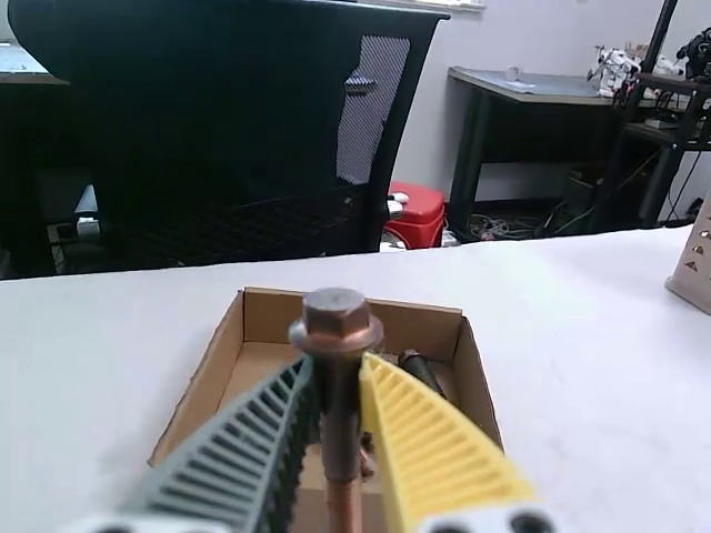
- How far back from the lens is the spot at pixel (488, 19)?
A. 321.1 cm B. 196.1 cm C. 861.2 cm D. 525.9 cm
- B
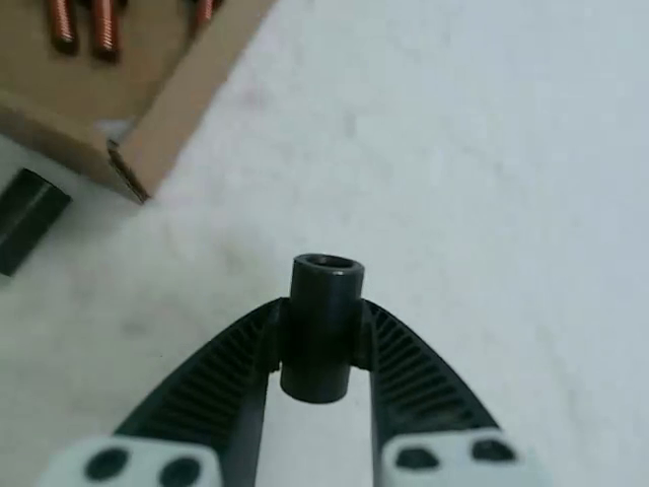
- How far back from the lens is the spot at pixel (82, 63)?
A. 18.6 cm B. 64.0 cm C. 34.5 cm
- A
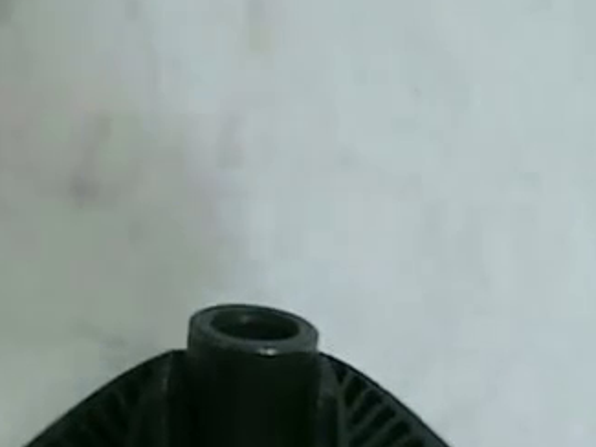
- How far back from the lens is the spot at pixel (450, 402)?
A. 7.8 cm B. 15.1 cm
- B
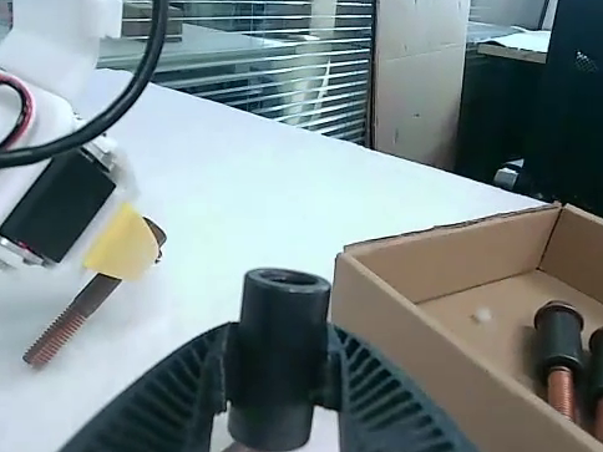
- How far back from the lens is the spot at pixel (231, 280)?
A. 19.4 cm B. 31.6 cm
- B
